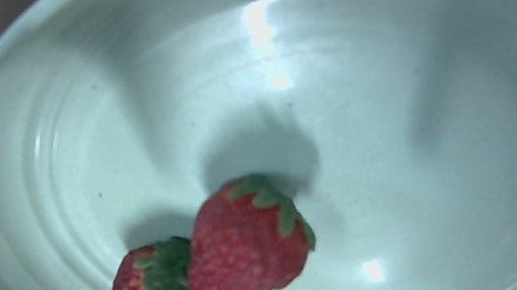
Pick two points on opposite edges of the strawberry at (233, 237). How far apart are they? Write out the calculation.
True size ≈ 3.2 cm
Endpoints: (192, 246), (306, 223)
Size in pixels = √((306 - 192)² + (246 - 223)²) = 116 px
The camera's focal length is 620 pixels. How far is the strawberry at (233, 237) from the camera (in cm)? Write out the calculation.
Distance from the camera = focal length × true size / size in pixels = 620 × 3.2 / 116 = 17.1 cm
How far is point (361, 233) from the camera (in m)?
0.18
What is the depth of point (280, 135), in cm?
15.7
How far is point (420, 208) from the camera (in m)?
0.17
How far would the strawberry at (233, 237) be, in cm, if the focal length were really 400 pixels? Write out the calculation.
Distance from the camera = focal length × true size / size in pixels = 400 × 3.2 / 116 = 11.0 cm
